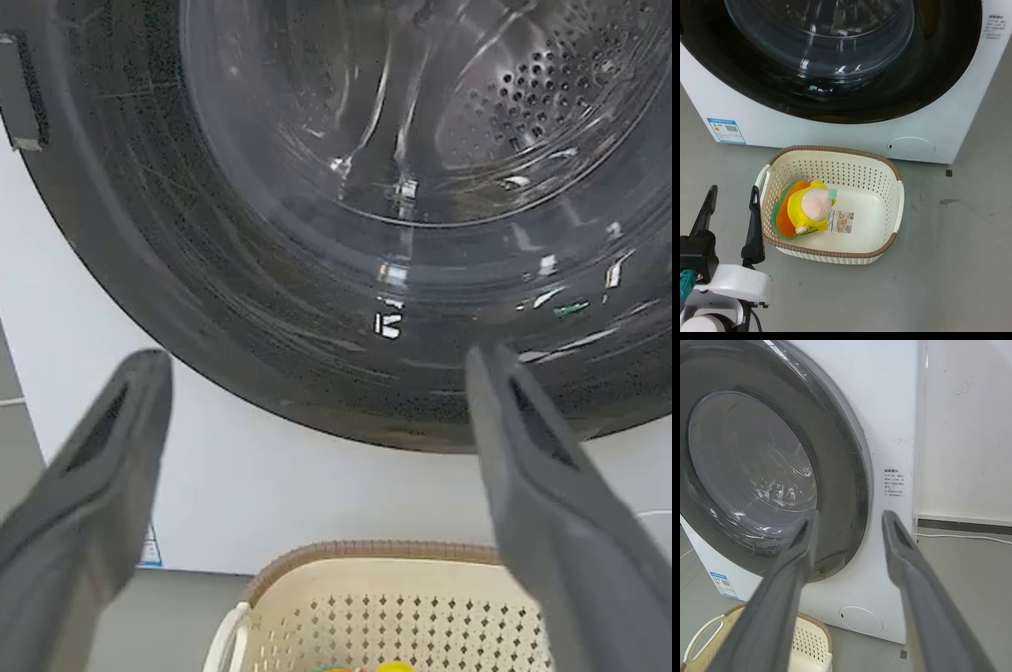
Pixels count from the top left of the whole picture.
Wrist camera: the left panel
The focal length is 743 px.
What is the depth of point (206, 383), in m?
0.533
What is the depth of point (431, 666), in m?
0.578
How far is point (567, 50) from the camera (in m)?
0.418
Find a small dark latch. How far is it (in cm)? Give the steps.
Position in the image: (15, 90)
Edges: (1, 32), (31, 150)
Size in the image = √((31 − 1)² + (150 − 32)²) = 122 px
Real size ≈ 6.1 cm
Distance = focal length × real size / size in the image = 743 × 6.1 / 122 = 37.1 cm
